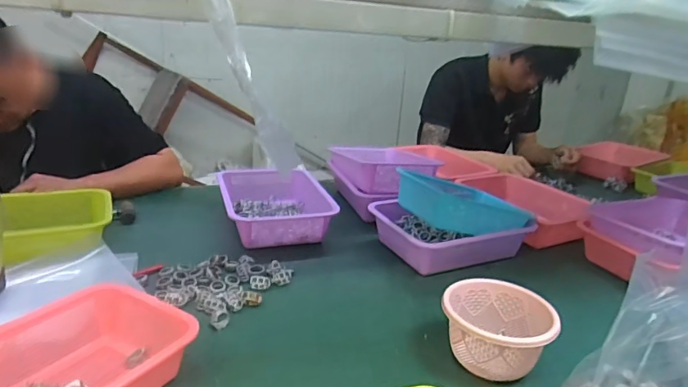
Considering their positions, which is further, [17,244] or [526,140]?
[526,140]

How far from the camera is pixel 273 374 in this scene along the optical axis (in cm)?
60.9

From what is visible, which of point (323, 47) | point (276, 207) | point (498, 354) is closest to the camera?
point (498, 354)

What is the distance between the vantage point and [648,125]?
2383mm

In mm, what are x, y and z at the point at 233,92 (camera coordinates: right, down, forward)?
(-495, -455, 2102)

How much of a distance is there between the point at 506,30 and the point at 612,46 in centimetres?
32.7

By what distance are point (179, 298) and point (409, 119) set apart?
5.598 ft

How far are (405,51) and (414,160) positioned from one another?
105.5cm

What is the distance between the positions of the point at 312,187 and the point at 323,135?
1143 mm

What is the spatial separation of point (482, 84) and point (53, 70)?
1.196 meters

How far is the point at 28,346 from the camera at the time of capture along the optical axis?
23.36 inches

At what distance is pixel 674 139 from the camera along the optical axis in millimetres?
2242

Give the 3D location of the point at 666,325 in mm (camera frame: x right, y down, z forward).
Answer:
(336, 138, 487)

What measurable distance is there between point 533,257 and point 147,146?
0.967m

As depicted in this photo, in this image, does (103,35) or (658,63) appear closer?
(658,63)

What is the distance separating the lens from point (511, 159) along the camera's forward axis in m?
1.338

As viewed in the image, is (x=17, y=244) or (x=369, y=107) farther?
(x=369, y=107)

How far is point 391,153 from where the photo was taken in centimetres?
128.1

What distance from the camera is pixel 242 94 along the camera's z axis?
2148 mm

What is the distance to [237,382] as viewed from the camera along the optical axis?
58.6cm

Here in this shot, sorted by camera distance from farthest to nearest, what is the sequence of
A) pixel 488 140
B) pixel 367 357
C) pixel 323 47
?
pixel 323 47
pixel 488 140
pixel 367 357

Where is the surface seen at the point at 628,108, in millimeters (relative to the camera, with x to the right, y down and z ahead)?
(1516, -451, 2492)

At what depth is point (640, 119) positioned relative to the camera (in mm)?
2423
